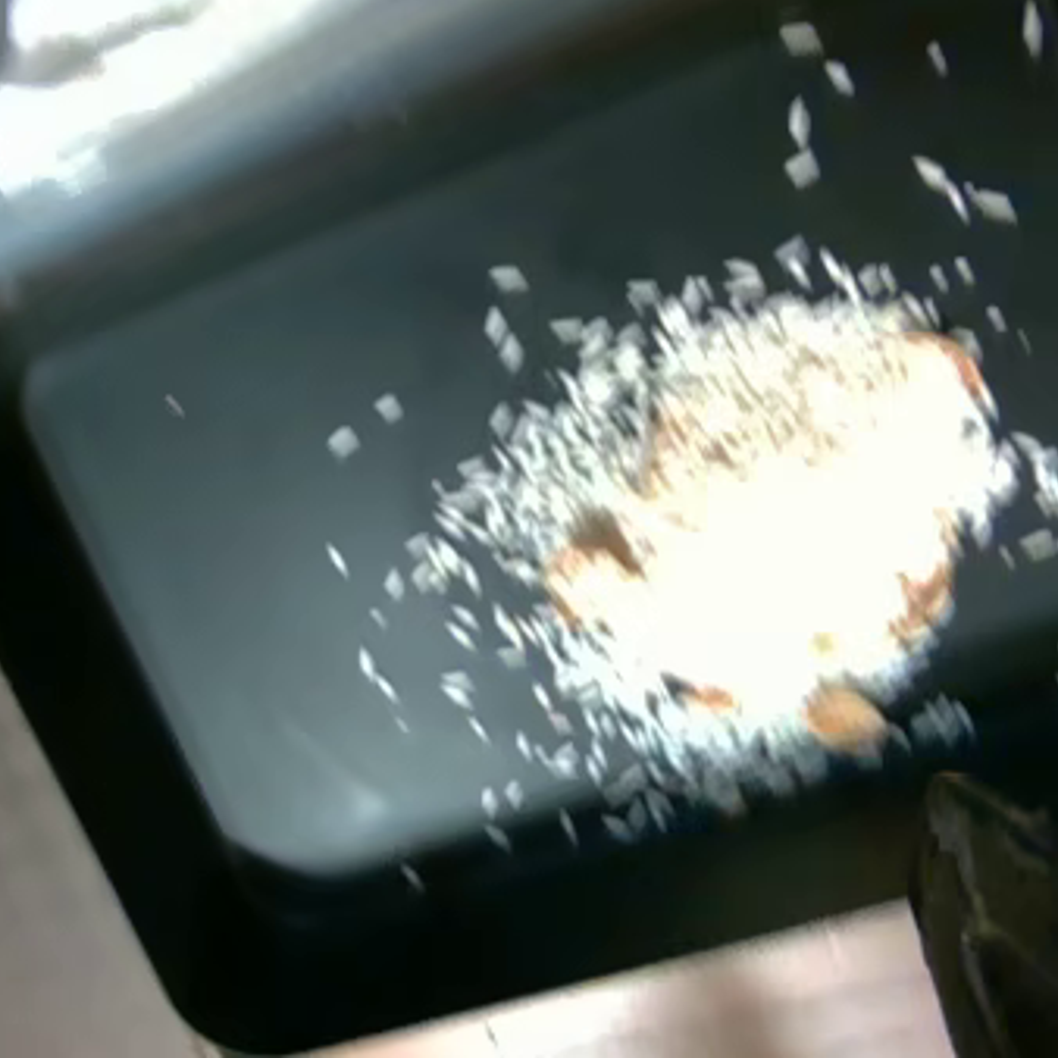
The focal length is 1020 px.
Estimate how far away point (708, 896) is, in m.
0.239
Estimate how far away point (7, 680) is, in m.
0.228
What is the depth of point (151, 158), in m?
0.214
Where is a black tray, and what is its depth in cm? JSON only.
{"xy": [139, 521], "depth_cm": 25.9}
